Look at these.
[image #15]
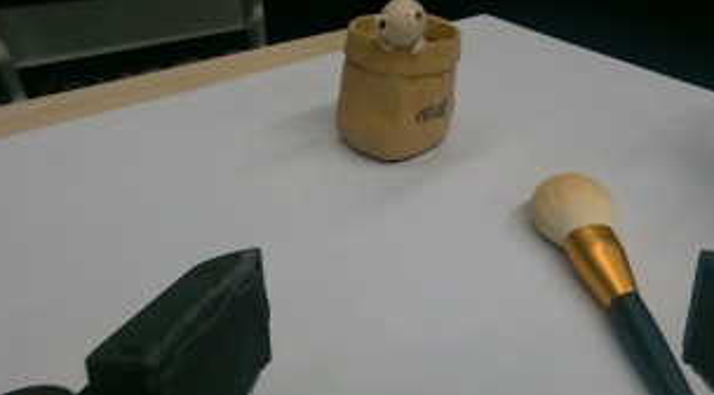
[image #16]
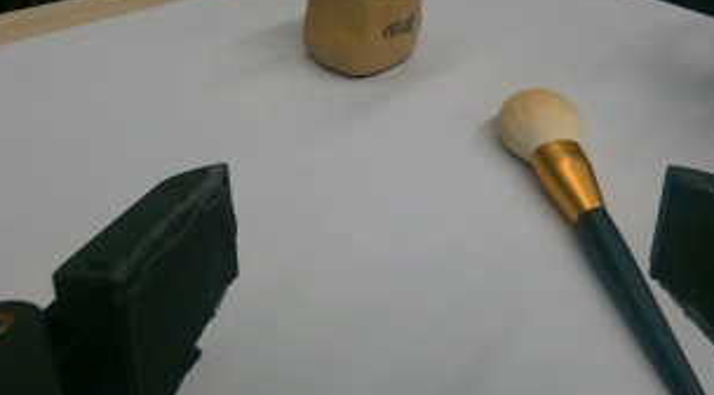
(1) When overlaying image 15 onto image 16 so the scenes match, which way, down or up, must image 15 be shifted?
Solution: up
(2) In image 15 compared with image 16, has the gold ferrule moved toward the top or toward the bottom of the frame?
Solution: toward the bottom
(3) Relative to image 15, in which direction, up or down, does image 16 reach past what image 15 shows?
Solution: down
